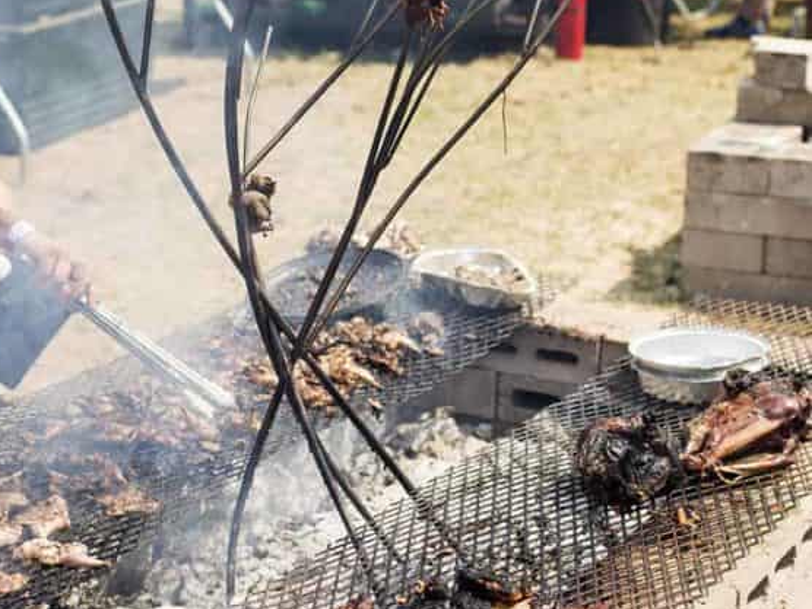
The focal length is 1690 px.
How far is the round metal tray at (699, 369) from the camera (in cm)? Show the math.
Endpoints: (629, 362), (770, 362)
Physical size ~ 32.0 cm
Apparent size = 770 - 629 = 141 px
Distance = focal length * physical size / apparent size = 1690 * 32.0 / 141 = 383.5 cm
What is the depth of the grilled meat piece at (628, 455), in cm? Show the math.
Endpoints: (573, 467), (683, 467)
Physical size ~ 21.2 cm
Apparent size = 683 - 573 = 110 px
Distance = focal length * physical size / apparent size = 1690 * 21.2 / 110 = 325.7 cm
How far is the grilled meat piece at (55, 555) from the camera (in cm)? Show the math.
Endpoints: (15, 550), (106, 563)
Physical size ~ 16.2 cm
Apparent size = sqrt((106 - 15)**2 + (563 - 550)**2) = 92 px
Distance = focal length * physical size / apparent size = 1690 * 16.2 / 92 = 297.6 cm
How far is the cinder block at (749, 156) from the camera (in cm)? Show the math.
Endpoints: (687, 156), (811, 164)
Physical size ~ 42.4 cm
Apparent size = sqrt((811 - 687)**2 + (164 - 156)**2) = 124 px
Distance = focal length * physical size / apparent size = 1690 * 42.4 / 124 = 577.9 cm
